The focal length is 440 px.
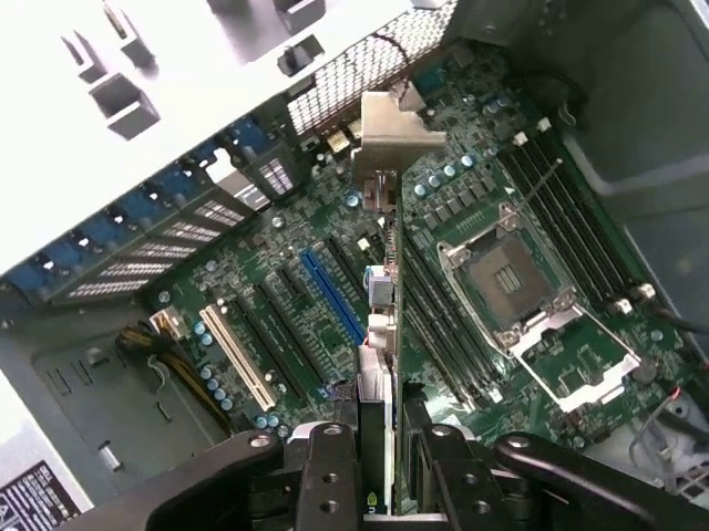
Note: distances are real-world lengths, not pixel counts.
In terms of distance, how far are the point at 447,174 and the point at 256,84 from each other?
0.179 m

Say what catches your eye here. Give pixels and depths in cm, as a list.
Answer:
- gpu (376, 332): 15.6 cm
- motherboard (465, 189): 32.4 cm
- processor socket (516, 281): 32.6 cm

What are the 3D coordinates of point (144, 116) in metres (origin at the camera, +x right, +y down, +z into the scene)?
(-0.150, -0.111, 0.310)

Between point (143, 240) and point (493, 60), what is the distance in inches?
10.88

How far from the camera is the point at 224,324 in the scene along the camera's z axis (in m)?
0.312

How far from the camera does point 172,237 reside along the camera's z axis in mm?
246

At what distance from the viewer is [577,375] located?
0.327 m

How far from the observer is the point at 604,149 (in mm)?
297

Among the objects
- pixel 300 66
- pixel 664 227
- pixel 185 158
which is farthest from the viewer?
pixel 664 227

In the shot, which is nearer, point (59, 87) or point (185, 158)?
point (185, 158)

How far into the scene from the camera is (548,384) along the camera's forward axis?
0.326 metres

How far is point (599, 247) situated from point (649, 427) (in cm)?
15.3

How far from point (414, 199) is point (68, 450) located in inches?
9.99

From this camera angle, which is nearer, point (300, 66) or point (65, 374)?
point (300, 66)

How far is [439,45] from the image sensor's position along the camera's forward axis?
11.34 inches

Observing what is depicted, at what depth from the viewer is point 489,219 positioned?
0.326 metres

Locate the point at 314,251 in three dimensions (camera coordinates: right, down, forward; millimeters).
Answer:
(-29, -14, 322)

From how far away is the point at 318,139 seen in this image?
296mm
